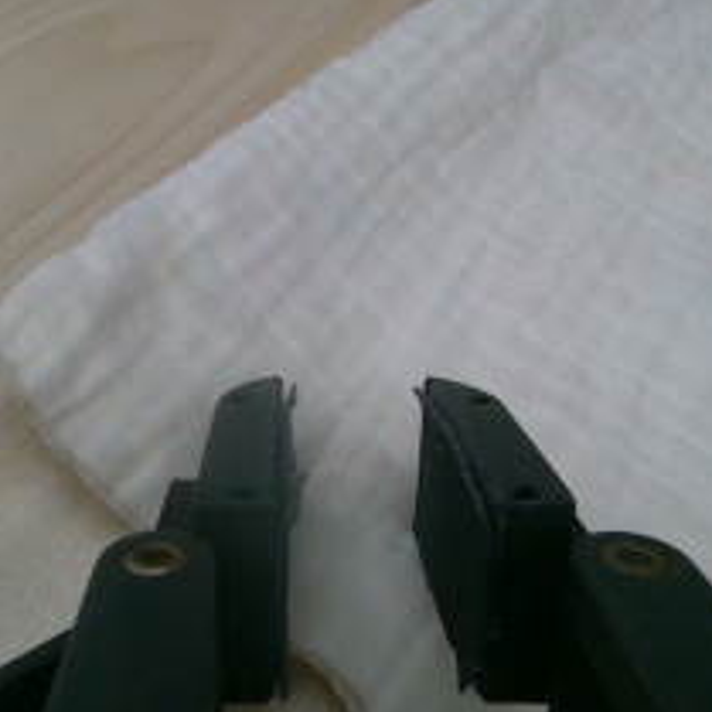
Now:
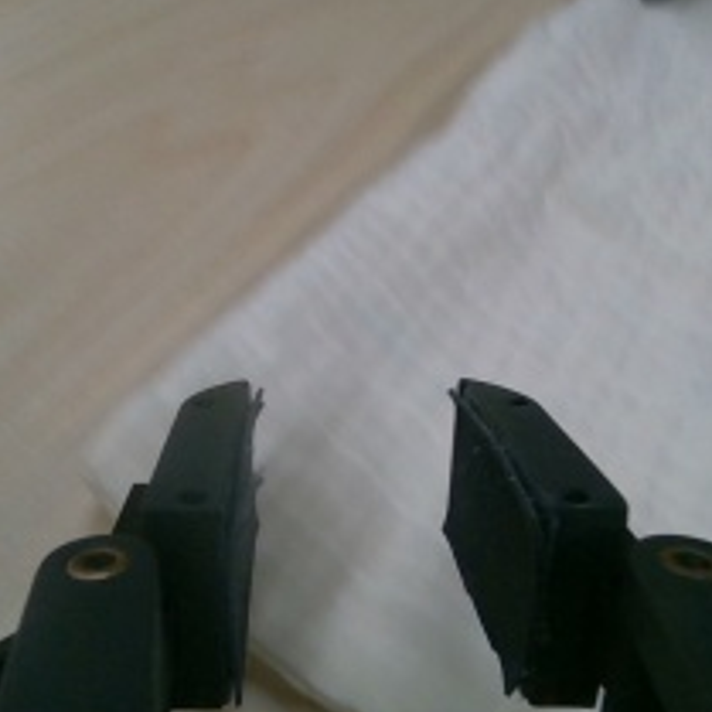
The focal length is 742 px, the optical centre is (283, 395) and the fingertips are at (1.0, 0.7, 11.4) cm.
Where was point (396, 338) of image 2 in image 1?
[355, 217]
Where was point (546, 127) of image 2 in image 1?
[547, 2]
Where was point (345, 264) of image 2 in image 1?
[304, 131]
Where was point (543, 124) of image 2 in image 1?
out of view
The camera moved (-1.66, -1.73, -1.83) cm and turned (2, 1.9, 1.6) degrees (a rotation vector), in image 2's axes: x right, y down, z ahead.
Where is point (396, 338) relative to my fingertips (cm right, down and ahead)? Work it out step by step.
Same point in image 1: (355, 217)
Lens distortion: small
Without the rotation = (355, 217) rotated by (-2, -1.9, -1.6) degrees = (325, 243)
Parallax in y = 243 - 338 = -95 px
Pixels from centre = 243 - 395 = -152 px
Depth = (focal length * move down - pixels from centre * move ahead) / parallax = (742 * (-1.73) - (-152) * (-1.83)) / (-95) = (-1283.66 - 278.16) / (-95) = -1561.82 / (-95) = 16.4 cm
Right of the camera = (x - centre x) * depth / focal length = (396 - 283) * 16.4 / 742 = 2.5 cm
Down from the camera = (y - centre y) * depth / focal length = (338 - 395) * 16.4 / 742 = -1.3 cm
Offset = (right, down, depth) - fingertips = (2.5, -1.3, 16.4) - (1.0, 0.7, 11.4) = (1.5, -2.0, 5.0) cm
If I closed now, would that point be between the fingertips? no
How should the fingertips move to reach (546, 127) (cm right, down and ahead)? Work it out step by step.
Same point in image 1: (547, 2)
Lens distortion: small
Without the rotation = (547, 2) rotated by (-2, -1.9, -1.6) degrees = (505, 32)
Parallax in y = 32 - 127 = -95 px
Pixels from centre = 32 - 395 = -363 px
Depth = (focal length * move down - pixels from centre * move ahead) / parallax = (742 * (-1.73) - (-363) * (-1.83)) / (-95) = (-1283.66 - 664.29) / (-95) = -1947.95 / (-95) = 20.5 cm
Right of the camera = (x - centre x) * depth / focal length = (546 - 283) * 20.5 / 742 = 7.3 cm
Down from the camera = (y - centre y) * depth / focal length = (127 - 395) * 20.5 / 742 = -7.4 cm
Offset = (right, down, depth) - fingertips = (7.3, -7.4, 20.5) - (1.0, 0.7, 11.4) = (6.3, -8.1, 9.1) cm
If I closed now, would that point be between the fingertips? no
